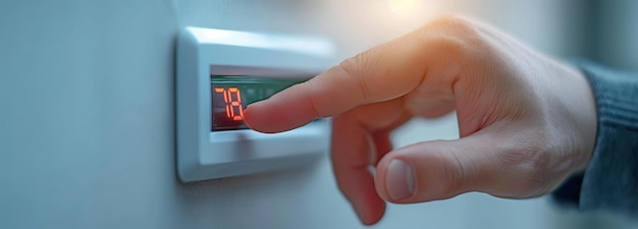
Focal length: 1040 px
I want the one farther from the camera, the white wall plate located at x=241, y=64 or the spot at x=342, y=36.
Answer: The spot at x=342, y=36
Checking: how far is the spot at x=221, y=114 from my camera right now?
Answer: 42.6 cm
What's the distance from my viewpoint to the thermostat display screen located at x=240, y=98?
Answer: 43.7 cm
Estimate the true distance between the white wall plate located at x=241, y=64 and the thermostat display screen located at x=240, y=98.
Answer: 1.6 cm
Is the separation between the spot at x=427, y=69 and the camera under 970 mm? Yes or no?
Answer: Yes
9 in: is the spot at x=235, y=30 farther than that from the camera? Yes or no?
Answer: Yes
